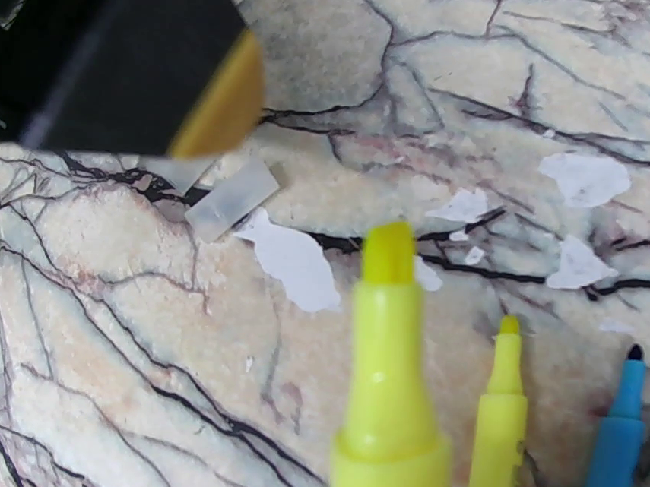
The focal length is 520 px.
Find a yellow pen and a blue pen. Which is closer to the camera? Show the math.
Yellow pen: pixel (390, 451), depth ~ 5.2 cm
Blue pen: pixel (619, 432), depth ~ 13.5 cm
Depths: 5.2 < 13.5
Answer: yellow pen
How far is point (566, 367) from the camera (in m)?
0.158
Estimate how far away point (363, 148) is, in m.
0.199
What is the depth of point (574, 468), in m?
0.145
